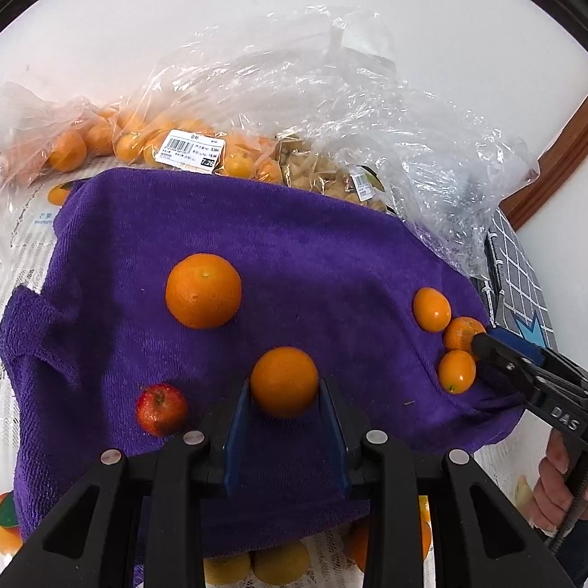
With the gripper at the image centre, which of its sides is more likely to bump the orange at (x=204, y=284), left or right?
Options: left | right
left
Someone directly behind the camera, looking where it looks, wants to face the orange at (x=204, y=284). Should they turn left or right?
Options: right | left
left
